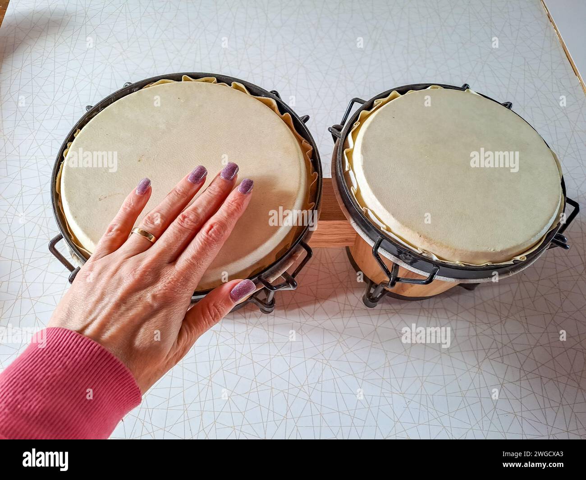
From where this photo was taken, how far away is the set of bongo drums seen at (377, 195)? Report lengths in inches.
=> 15.5 inches
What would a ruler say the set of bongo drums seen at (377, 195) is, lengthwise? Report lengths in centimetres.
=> 39.5 centimetres
